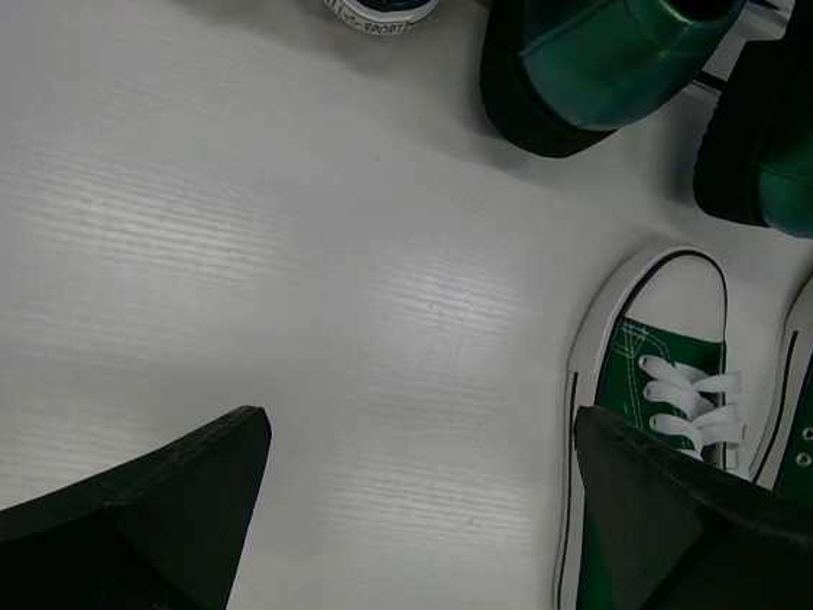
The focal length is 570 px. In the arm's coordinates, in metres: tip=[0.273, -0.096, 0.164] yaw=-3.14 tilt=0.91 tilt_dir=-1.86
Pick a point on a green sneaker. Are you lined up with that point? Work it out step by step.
Green sneaker: at (648, 350)
Where the gripper would land if lowered vertically: (325, 376)
Offset right in the image ≈ 0.175 m
Offset up in the image ≈ 0.013 m
Image right, in the arm's axes = (cos(yaw), sin(yaw)) = (cos(-3.14), sin(-3.14)) = (-1.000, -0.002)
Image up, in the arm's axes = (-sin(yaw), cos(yaw)) = (0.002, -1.000)
Move = offset right · image right + offset up · image up = 0.175 · (-1.000, -0.002) + 0.013 · (0.002, -1.000) = (-0.175, -0.013) m
Goal = tip + move = (0.273, -0.096) + (-0.175, -0.013) = (0.098, -0.109) m
Length of the move = √((-0.175)² + (-0.013)²) = 0.175 m
Lined up (within 0.02 m)? 0.175 ≥ 0.02, so no
